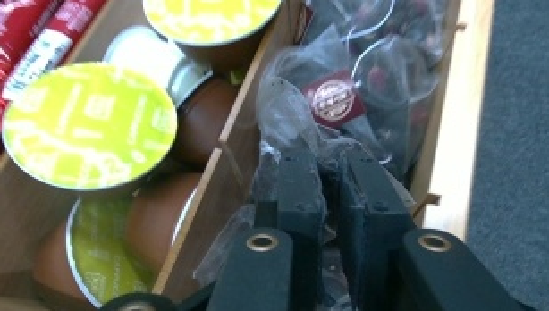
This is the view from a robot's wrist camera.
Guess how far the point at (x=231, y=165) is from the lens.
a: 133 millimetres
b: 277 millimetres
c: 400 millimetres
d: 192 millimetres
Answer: a
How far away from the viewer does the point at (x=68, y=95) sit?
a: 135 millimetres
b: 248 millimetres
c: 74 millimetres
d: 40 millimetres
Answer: a
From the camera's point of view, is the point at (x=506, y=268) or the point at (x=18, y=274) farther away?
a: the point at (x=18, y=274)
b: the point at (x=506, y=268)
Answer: b
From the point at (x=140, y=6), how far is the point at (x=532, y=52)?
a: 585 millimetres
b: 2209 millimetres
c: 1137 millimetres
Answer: c
